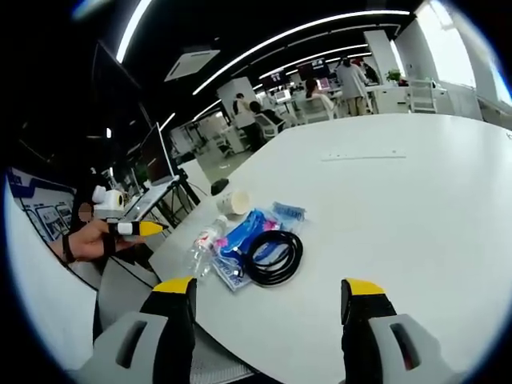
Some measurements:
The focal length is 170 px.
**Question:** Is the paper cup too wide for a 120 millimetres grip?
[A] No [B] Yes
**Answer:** A

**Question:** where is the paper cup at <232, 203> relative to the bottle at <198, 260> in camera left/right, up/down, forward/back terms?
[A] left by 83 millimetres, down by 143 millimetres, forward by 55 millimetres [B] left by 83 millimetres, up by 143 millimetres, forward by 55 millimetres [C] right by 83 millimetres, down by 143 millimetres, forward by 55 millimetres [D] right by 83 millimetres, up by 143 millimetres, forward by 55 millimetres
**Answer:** D

